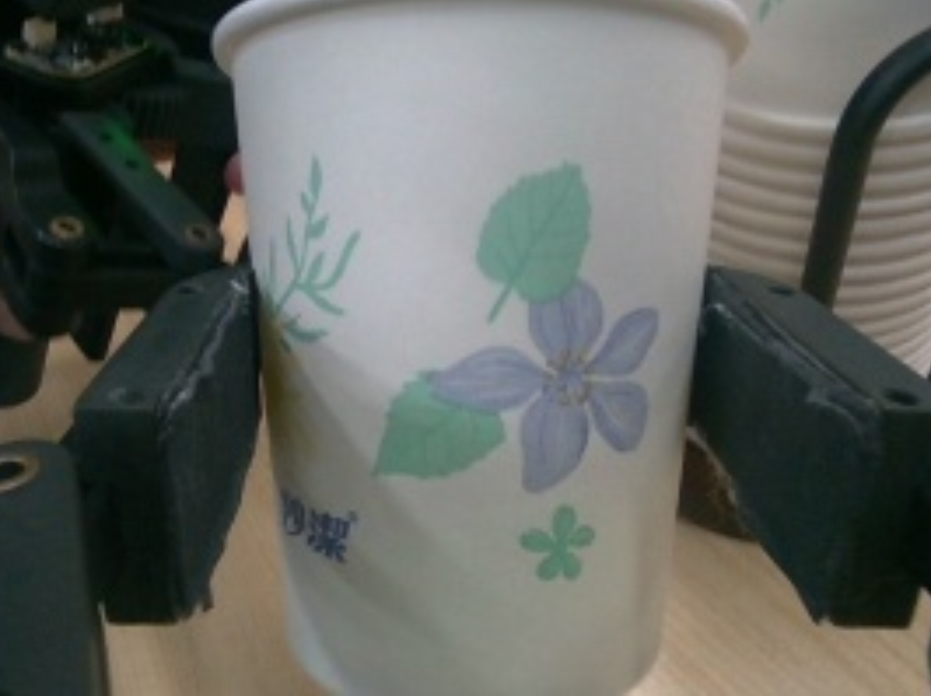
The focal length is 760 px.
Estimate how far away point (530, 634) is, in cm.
8.1
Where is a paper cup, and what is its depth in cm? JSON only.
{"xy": [481, 96], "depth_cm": 7.0}
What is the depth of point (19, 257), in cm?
13.2
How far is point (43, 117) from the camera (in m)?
0.154
